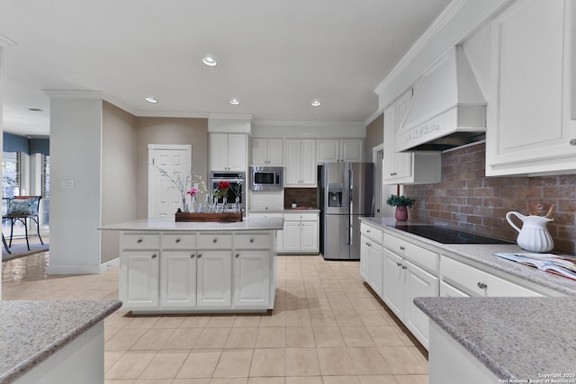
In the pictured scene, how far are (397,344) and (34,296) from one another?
3.98 meters

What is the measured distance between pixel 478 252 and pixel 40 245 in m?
7.89

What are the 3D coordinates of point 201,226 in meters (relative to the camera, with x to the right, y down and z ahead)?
(-0.86, 0.34, 2.65)

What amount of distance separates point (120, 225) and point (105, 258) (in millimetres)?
1953

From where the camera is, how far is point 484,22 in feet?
5.72

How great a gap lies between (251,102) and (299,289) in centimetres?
288

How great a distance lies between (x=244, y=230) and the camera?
8.34 ft

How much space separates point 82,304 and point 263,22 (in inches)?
90.8

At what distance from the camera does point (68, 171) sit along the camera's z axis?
12.9ft

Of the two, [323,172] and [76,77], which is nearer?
[76,77]

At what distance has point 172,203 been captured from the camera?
485cm

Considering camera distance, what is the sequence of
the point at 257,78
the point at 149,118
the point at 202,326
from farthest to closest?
the point at 149,118 → the point at 257,78 → the point at 202,326

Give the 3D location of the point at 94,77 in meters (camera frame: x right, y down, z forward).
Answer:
(-2.45, -1.45, 3.39)

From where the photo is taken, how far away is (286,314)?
2.69 metres

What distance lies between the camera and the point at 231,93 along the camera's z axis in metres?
3.87

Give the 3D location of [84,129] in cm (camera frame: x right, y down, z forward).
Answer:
(-299, -91, 392)

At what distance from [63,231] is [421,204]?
16.3 ft

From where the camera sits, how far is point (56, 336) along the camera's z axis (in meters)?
0.63

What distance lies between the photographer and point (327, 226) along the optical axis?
4.93 meters

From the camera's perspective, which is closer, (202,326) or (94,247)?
(202,326)

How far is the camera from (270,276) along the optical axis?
2.63 m

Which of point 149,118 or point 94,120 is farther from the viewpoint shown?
point 149,118

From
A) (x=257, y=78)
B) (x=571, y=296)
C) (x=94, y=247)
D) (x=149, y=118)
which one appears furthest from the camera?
(x=149, y=118)
